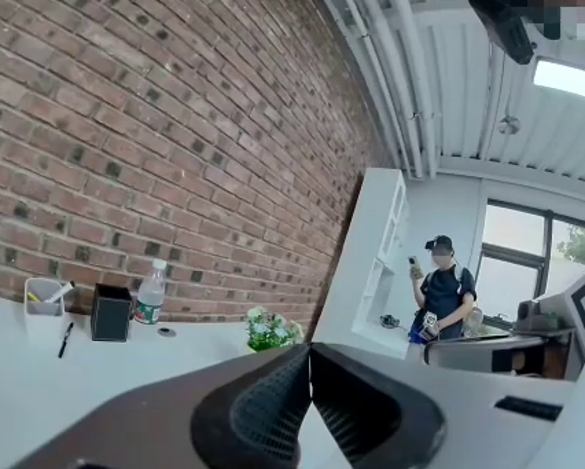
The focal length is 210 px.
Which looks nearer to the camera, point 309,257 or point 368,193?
point 309,257

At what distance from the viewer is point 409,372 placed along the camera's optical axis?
67 millimetres

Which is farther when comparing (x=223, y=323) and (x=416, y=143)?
(x=416, y=143)

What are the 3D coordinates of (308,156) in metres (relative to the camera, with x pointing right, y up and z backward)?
(0.079, 0.402, -1.022)

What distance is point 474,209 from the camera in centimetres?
192.7

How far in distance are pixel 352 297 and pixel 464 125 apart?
6.861 ft

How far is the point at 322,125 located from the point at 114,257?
3.585 ft

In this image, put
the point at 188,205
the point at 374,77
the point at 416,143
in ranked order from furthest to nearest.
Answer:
the point at 416,143 > the point at 374,77 > the point at 188,205

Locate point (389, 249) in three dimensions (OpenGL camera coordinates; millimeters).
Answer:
(728, -114, -1464)

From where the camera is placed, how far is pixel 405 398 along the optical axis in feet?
0.167

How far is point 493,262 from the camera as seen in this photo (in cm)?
184.4

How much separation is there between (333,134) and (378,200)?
539 mm

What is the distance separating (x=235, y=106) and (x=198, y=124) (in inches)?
6.43

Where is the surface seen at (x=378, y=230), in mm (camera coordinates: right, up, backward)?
(559, 27, -1286)

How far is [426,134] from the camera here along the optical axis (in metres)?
1.593

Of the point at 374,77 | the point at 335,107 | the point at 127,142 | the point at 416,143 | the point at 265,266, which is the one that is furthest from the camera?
the point at 416,143

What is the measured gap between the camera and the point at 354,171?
1.441 meters

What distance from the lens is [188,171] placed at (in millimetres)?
606

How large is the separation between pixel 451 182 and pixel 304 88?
2272 mm

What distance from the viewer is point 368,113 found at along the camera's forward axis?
4.809 feet

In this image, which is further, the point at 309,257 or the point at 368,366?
the point at 309,257

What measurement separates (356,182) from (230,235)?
1.084 m

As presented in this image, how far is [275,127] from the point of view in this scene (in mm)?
824
